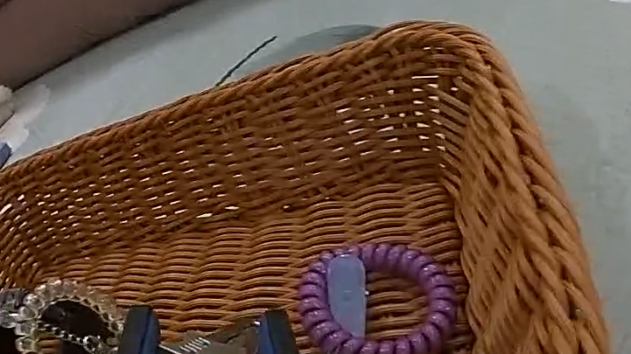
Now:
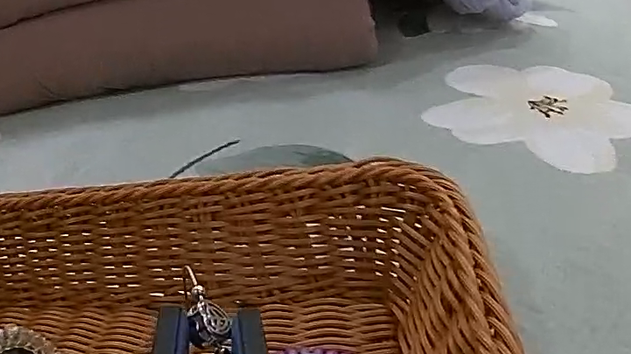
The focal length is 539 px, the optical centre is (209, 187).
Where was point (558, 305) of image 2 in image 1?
[630, 154]
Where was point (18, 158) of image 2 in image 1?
[69, 109]
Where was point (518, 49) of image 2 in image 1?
out of view
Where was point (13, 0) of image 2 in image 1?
out of view
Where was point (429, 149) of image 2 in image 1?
[466, 3]
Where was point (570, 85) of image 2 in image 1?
out of view
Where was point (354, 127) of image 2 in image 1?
out of view
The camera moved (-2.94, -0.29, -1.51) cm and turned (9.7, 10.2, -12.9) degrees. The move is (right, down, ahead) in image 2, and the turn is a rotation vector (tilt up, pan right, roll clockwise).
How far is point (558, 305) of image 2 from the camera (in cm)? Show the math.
In image 1: (630, 154)
Lens distortion: too large to triangulate
Estimated depth ~ 21.3 cm
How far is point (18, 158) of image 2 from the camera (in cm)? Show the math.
In image 1: (69, 109)
Lens distortion: too large to triangulate
Estimated depth ~ 51.1 cm
